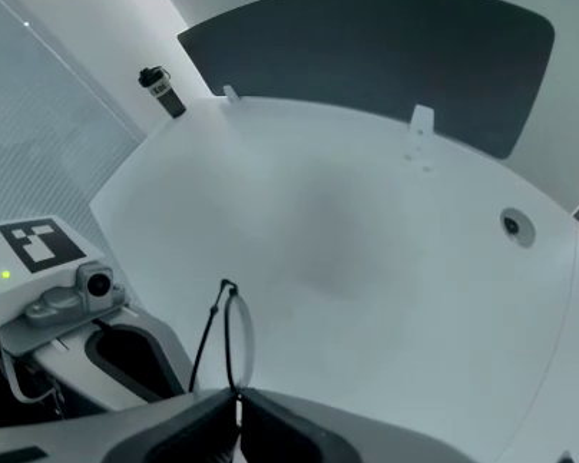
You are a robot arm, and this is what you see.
Q: Relative to the camera, is the point at x=330, y=359 nearer than the point at x=222, y=227?
A: yes
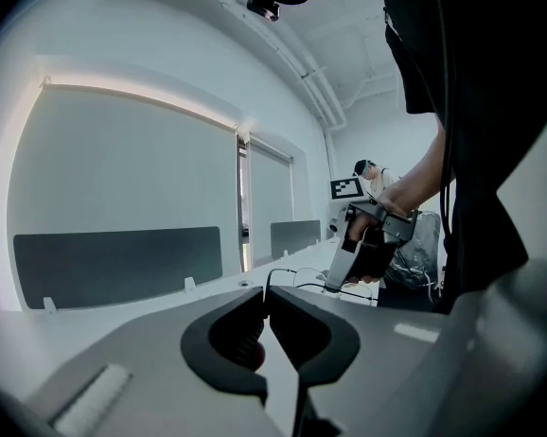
Q: Relative to the camera, is the point at x=365, y=157 nearer than the point at x=279, y=88?
A: no
